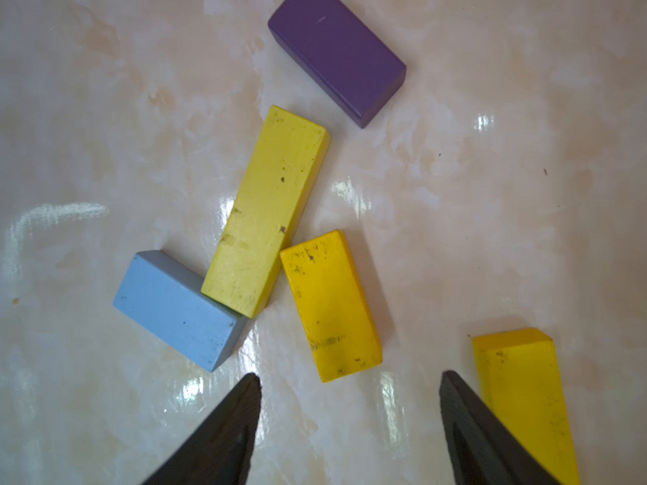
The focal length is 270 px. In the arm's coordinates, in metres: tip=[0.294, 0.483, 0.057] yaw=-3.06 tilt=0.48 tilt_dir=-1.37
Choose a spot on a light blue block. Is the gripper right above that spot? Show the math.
Light blue block: at (176, 309)
Going straight down, the gripper lands at: (350, 355)
Offset right in the image ≈ -0.087 m
Offset up in the image ≈ 0.017 m
Image right, in the arm's axes = (cos(yaw), sin(yaw)) = (cos(-3.06), sin(-3.06)) = (-0.997, -0.082)
Image up, in the arm's axes = (-sin(yaw), cos(yaw)) = (0.082, -0.997)
Move = offset right × image right + offset up × image up = -0.087 × (-0.997, -0.082) + 0.017 × (0.082, -0.997) = (0.088, -0.010) m
Goal = tip + move = (0.294, 0.483) + (0.088, -0.010) = (0.382, 0.473) m
Length of the move = √(0.088² + (-0.010)²) = 0.089 m
Lined up (within 0.02 m)? 0.089 ≥ 0.02, so no
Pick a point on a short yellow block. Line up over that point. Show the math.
Short yellow block: at (332, 307)
Going straight down, the gripper lands at: (350, 355)
Offset right in the image ≈ -0.008 m
Offset up in the image ≈ 0.021 m
Image right, in the arm's axes = (cos(yaw), sin(yaw)) = (cos(-3.06), sin(-3.06)) = (-0.997, -0.082)
Image up, in the arm's axes = (-sin(yaw), cos(yaw)) = (0.082, -0.997)
Move = offset right × image right + offset up × image up = -0.008 × (-0.997, -0.082) + 0.021 × (0.082, -0.997) = (0.010, -0.020) m
Goal = tip + move = (0.294, 0.483) + (0.010, -0.020) = (0.304, 0.463) m
Length of the move = √(0.010² + (-0.020)²) = 0.022 m
Lined up before moving (within 0.02 m)? 0.022 ≥ 0.02, so no
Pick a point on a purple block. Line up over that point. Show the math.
Purple block: at (337, 59)
Going straight down, the gripper lands at: (350, 355)
Offset right in the image ≈ -0.007 m
Offset up in the image ≈ 0.127 m
Image right, in the arm's axes = (cos(yaw), sin(yaw)) = (cos(-3.06), sin(-3.06)) = (-0.997, -0.082)
Image up, in the arm's axes = (-sin(yaw), cos(yaw)) = (0.082, -0.997)
Move = offset right × image right + offset up × image up = -0.007 × (-0.997, -0.082) + 0.127 × (0.082, -0.997) = (0.017, -0.126) m
Goal = tip + move = (0.294, 0.483) + (0.017, -0.126) = (0.311, 0.357) m
Length of the move = √(0.017² + (-0.126)²) = 0.127 m
Lined up before moving (within 0.02 m)? 0.127 ≥ 0.02, so no
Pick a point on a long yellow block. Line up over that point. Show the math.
Long yellow block: at (266, 205)
Going straight down, the gripper lands at: (350, 355)
Offset right in the image ≈ -0.041 m
Offset up in the image ≈ 0.065 m
Image right, in the arm's axes = (cos(yaw), sin(yaw)) = (cos(-3.06), sin(-3.06)) = (-0.997, -0.082)
Image up, in the arm's axes = (-sin(yaw), cos(yaw)) = (0.082, -0.997)
Move = offset right × image right + offset up × image up = -0.041 × (-0.997, -0.082) + 0.065 × (0.082, -0.997) = (0.046, -0.061) m
Goal = tip + move = (0.294, 0.483) + (0.046, -0.061) = (0.340, 0.422) m
Length of the move = √(0.046² + (-0.061)²) = 0.076 m
Lined up before moving (within 0.02 m)? 0.076 ≥ 0.02, so no
